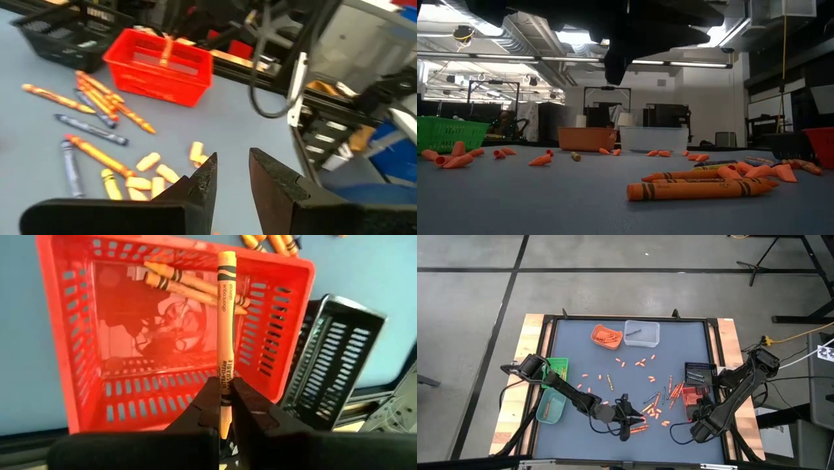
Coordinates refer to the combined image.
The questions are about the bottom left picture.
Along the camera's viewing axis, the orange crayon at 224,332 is 10 centimetres out.
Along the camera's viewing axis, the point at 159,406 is 16 centimetres out.
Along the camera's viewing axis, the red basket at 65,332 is 9 centimetres out.
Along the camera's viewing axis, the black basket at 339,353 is 25 centimetres out.
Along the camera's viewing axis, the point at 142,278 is 15 centimetres out.
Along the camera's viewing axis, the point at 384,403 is 43 centimetres out.
